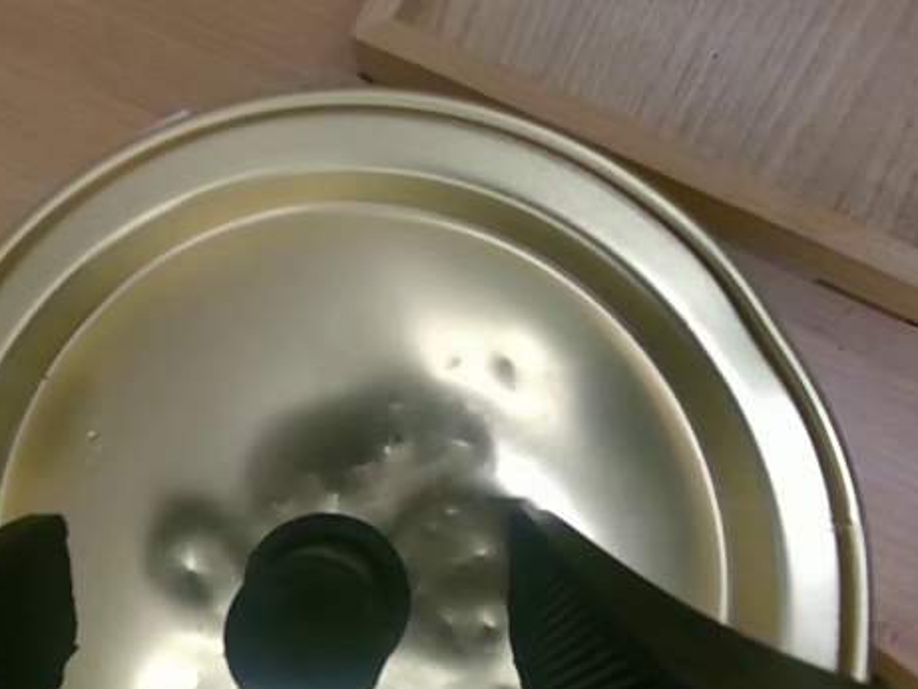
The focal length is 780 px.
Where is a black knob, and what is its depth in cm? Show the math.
Location: (313, 616)
Edge pixels: (239, 587), (394, 649)
Size in the image = √((394 - 239)² + (649 - 587)²) = 167 px
Physical size ≈ 2.4 cm
Distance = focal length × physical size / size in the image = 780 × 2.4 / 167 = 11.2 cm
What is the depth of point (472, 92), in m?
0.18
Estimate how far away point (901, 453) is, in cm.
19.1
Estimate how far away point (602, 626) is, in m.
0.08
